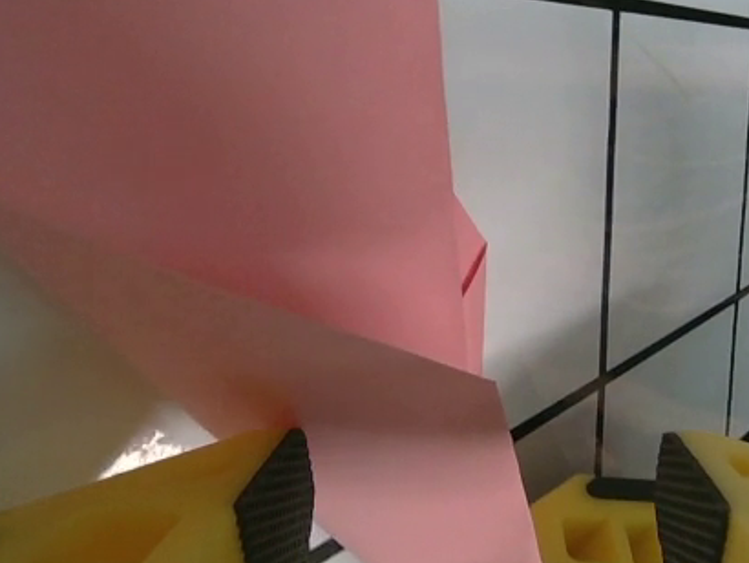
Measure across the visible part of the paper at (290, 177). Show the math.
Physical size ≈ 7.5 cm
Opposite edges: (133, 358), (435, 12)
Size in the image = sqrt((435 - 133)^2 + (358 - 12)^2) = 459 px
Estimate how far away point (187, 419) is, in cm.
10.3
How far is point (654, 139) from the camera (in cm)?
20.5
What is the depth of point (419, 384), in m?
0.096
